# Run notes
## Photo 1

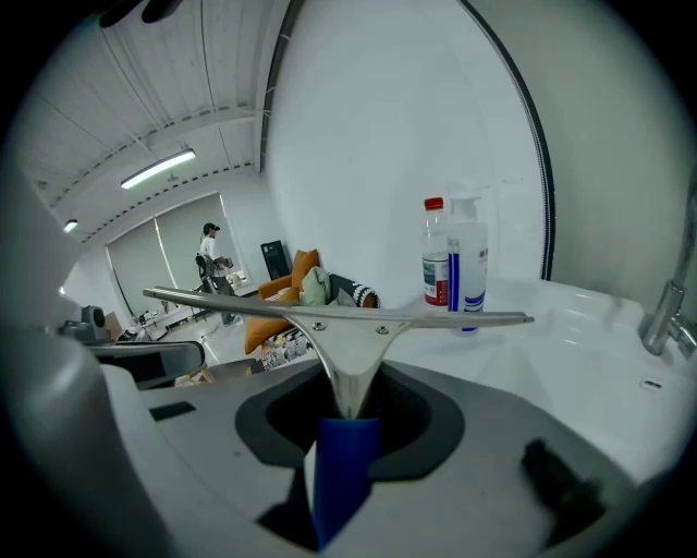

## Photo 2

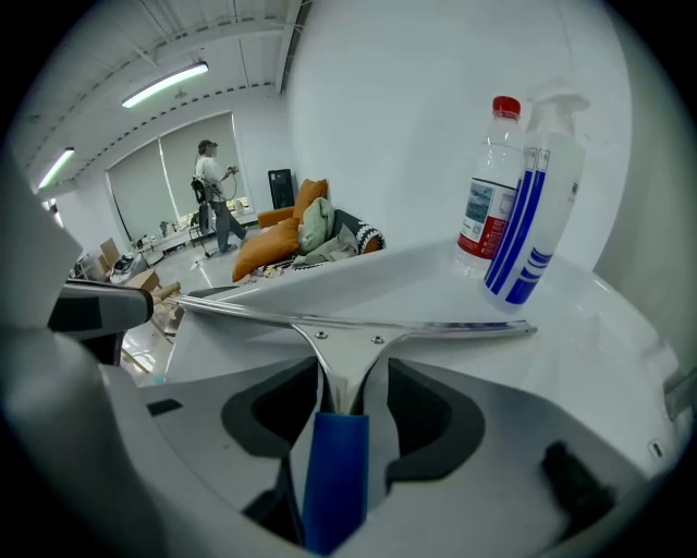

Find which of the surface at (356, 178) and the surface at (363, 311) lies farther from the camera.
I'd go with the surface at (356, 178).
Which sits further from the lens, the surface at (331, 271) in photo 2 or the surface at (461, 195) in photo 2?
Looks like the surface at (461, 195) in photo 2.
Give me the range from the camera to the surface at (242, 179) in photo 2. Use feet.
The camera is 9.2 feet from the surface at (242, 179) in photo 2.
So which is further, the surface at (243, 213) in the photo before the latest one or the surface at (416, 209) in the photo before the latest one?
The surface at (243, 213) in the photo before the latest one, by depth.
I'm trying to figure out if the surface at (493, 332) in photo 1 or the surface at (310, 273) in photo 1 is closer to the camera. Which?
Going with the surface at (493, 332) in photo 1.
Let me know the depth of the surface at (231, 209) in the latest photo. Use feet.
It's about 10.2 feet away.
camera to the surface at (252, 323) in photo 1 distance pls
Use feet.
Roughly 3.8 feet from the viewpoint.
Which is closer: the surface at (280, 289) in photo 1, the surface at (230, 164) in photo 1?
Going with the surface at (280, 289) in photo 1.
